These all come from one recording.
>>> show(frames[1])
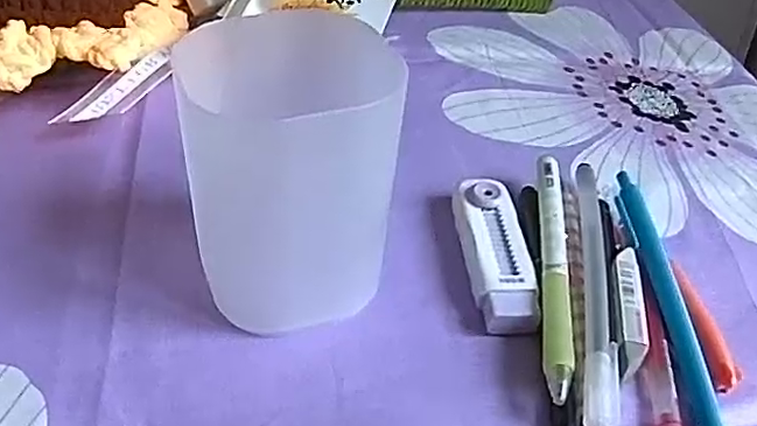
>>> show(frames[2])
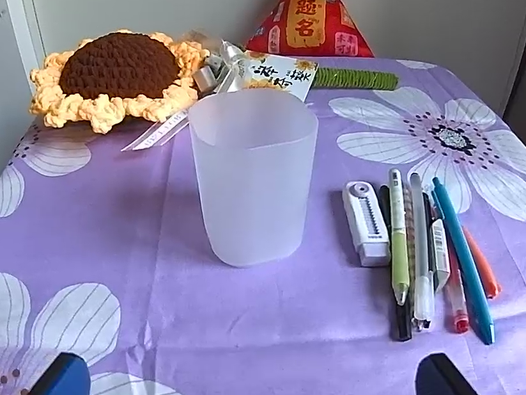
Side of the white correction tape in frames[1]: right.
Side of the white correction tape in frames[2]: right.
